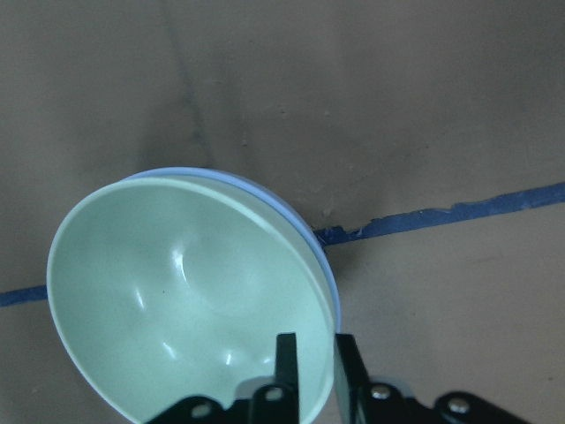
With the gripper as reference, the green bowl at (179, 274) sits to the left.
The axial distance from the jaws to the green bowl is 3 inches.
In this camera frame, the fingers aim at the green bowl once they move up.
